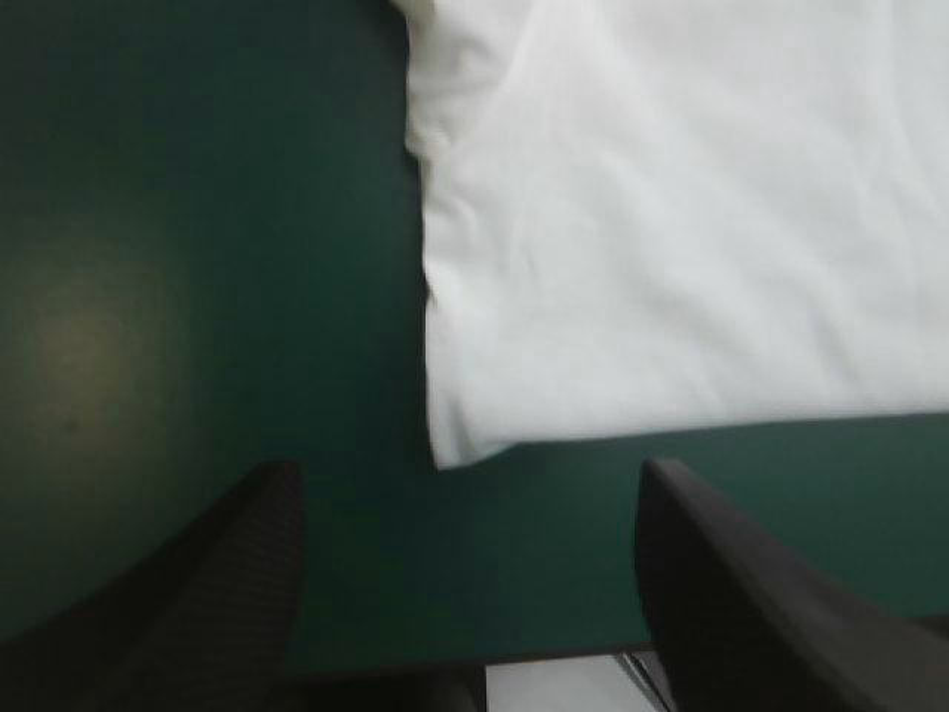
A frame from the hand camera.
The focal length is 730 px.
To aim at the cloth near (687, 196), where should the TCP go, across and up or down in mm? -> 57 mm to the right; 34 mm up
